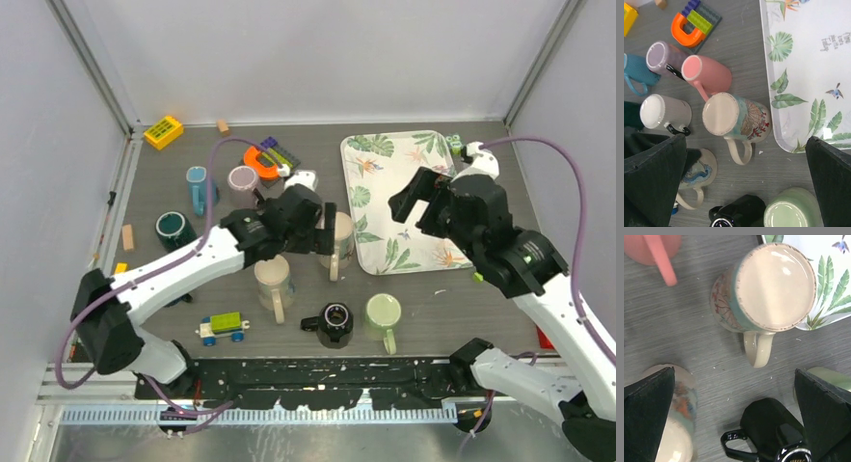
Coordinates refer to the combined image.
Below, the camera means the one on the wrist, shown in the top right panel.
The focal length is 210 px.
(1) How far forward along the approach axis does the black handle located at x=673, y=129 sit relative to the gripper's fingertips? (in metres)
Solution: 0.206 metres
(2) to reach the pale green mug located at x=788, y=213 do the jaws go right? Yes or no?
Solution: yes
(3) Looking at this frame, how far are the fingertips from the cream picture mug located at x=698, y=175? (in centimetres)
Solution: 33.0 centimetres
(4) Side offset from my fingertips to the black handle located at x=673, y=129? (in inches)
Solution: 7.0 inches left
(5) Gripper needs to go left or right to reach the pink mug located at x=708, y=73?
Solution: left
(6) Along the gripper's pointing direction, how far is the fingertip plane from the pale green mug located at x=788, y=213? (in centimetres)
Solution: 0.7 centimetres
